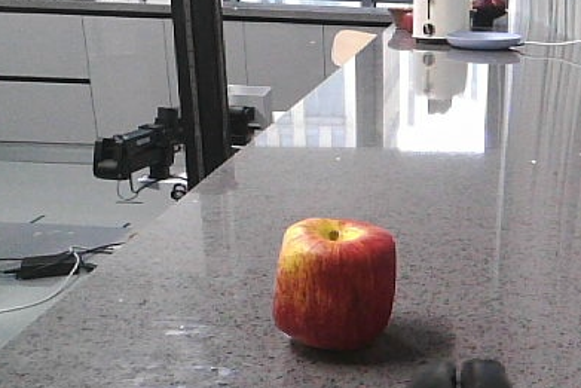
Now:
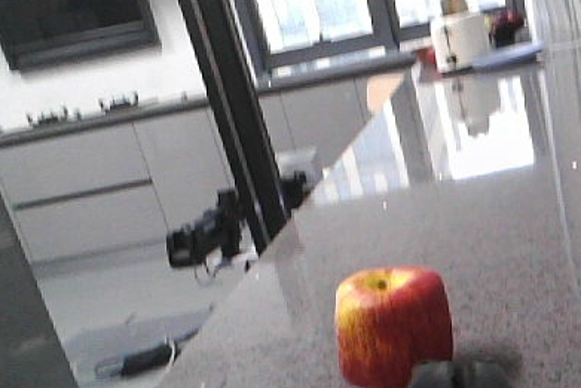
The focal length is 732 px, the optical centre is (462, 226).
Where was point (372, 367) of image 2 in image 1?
[306, 316]
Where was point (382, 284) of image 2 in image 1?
[334, 235]
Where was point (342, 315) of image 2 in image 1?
[287, 257]
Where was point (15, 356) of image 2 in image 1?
out of view
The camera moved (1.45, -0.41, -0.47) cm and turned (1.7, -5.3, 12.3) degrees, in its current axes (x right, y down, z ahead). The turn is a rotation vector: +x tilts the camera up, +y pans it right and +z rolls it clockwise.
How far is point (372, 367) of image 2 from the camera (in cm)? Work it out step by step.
In image 1: (306, 316)
Lens distortion: small
With the camera's turn undone = (306, 316) rotated by (-1.7, 5.3, -12.3) degrees = (399, 360)
Disparity in x = 399 − 372 = 27 px
Pixels from centre = 399 − 462 = -63 px
Depth = (focal length × move right − pixels from centre × move ahead) / disparity = (732 × 1.45 − (-63) × (-0.47)) / 27 = (1061.4 − 29.61) / 27 = 1031.79 / 27 = 38.2 cm
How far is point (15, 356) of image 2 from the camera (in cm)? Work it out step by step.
In image 1: out of view, so can't triangulate
Depth ≈ 219.3 cm
